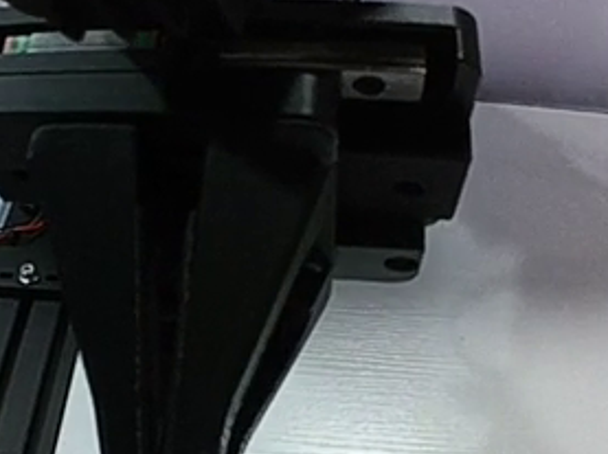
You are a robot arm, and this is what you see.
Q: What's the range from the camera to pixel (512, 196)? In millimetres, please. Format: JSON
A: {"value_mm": 591}
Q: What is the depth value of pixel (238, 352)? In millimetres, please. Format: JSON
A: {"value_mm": 113}
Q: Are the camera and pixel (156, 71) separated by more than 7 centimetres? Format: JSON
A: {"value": true}
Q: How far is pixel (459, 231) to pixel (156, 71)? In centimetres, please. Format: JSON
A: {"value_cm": 46.2}
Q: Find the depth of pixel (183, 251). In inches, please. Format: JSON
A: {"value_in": 5.1}
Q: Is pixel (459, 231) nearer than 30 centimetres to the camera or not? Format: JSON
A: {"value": false}
